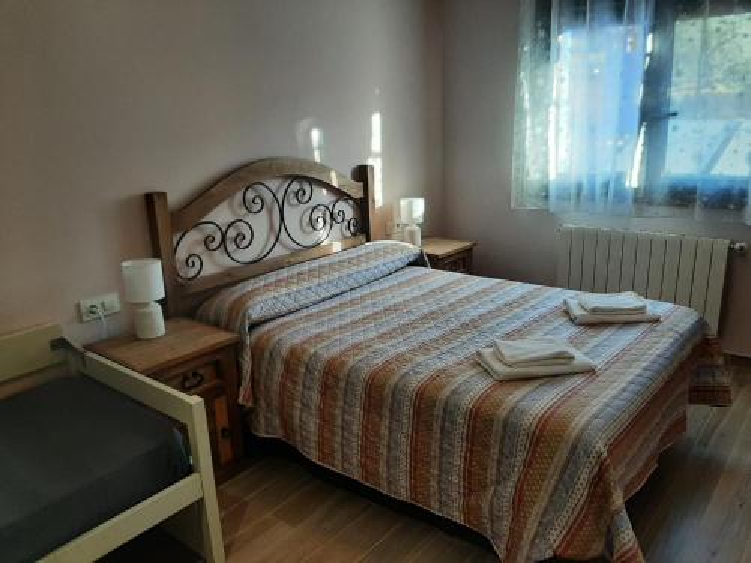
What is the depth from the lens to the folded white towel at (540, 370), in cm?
193.7
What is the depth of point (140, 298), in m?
2.27
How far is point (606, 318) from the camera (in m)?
2.37
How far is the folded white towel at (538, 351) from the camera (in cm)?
196.7
